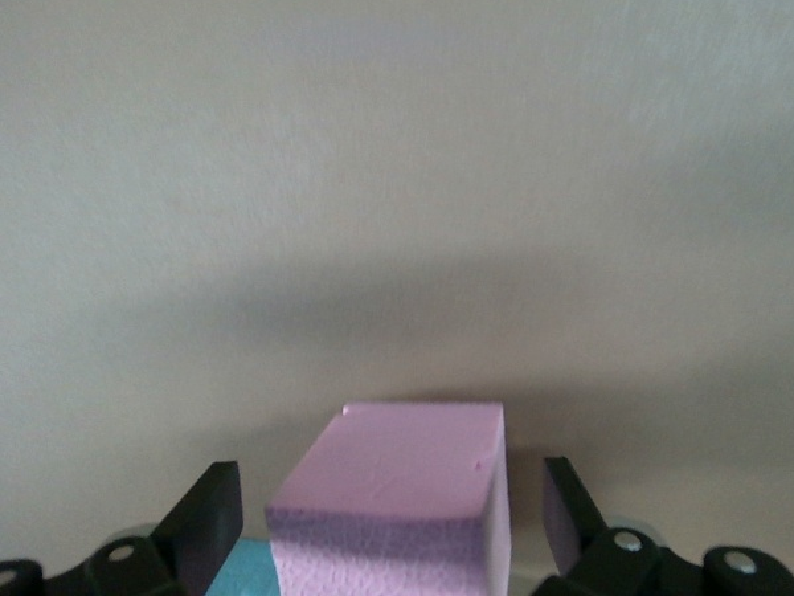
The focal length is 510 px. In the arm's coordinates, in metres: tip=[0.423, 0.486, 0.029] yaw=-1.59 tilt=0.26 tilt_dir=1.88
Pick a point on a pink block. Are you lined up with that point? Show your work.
Pink block: at (398, 490)
Where the gripper would land: (393, 466)
Error right in the picture ≈ 0.009 m
Error up in the picture ≈ 0.007 m, after correcting for the viewing angle (in raw pixels, the point is below the landing spot)
Picture right, in the arm's axes = (cos(yaw), sin(yaw)) = (cos(-1.59), sin(-1.59)) = (-0.019, -1.000)
Picture up, in the arm's axes = (-sin(yaw), cos(yaw)) = (1.000, -0.019)
Move = error right × picture right + error up × picture up = 0.009 × (-0.019, -1.000) + 0.007 × (1.000, -0.019) = (0.007, -0.009) m
Goal = tip + move = (0.423, 0.486) + (0.007, -0.009) = (0.430, 0.477) m
Distance to move = √(0.007² + (-0.009)²) = 0.011 m
Lined up (within 0.02 m)? 0.011 < 0.02, so yes
